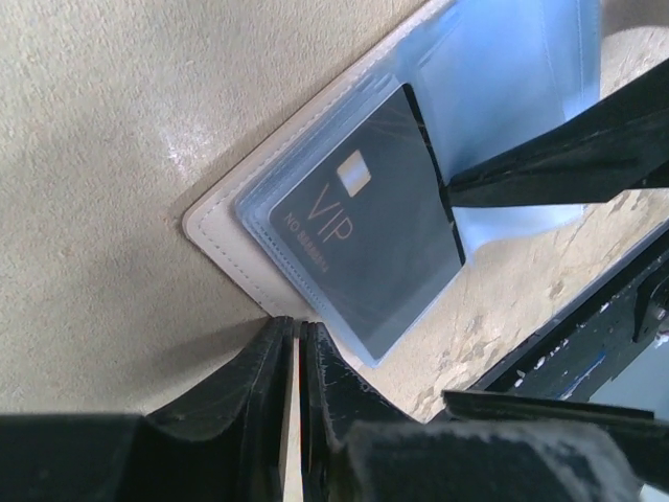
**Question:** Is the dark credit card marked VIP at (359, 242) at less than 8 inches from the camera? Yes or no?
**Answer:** yes

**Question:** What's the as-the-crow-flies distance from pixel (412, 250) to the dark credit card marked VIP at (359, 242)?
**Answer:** 1.0 inches

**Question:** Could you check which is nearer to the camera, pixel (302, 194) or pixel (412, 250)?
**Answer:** pixel (302, 194)

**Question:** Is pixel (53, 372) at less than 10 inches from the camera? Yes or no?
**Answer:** yes

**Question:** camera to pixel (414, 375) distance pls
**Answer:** 8.6 inches

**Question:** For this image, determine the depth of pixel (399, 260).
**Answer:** 6.2 inches

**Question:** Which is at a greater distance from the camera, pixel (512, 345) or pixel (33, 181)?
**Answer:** pixel (512, 345)

